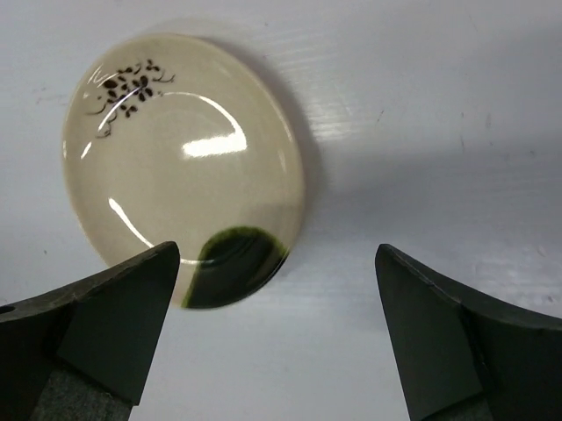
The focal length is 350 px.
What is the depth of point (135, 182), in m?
0.213
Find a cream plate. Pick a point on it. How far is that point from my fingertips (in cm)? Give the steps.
Where the fingertips would meet: at (275, 252), depth: about 14.9 cm
Cream plate: at (180, 151), depth: about 19.8 cm
Forward = object depth - fingertip depth = 19.8 - 14.9 = 4.9 cm
Right of the fingertips: about -5.6 cm
Down from the fingertips: about -5.2 cm
Straight-line distance = sqrt(forward^2 + right^2 + down^2) = sqrt(4.9^2 + (-5.6)^2 + (-5.2)^2) = 9.1 cm
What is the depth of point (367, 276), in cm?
18.6
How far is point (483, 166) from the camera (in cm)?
15.6
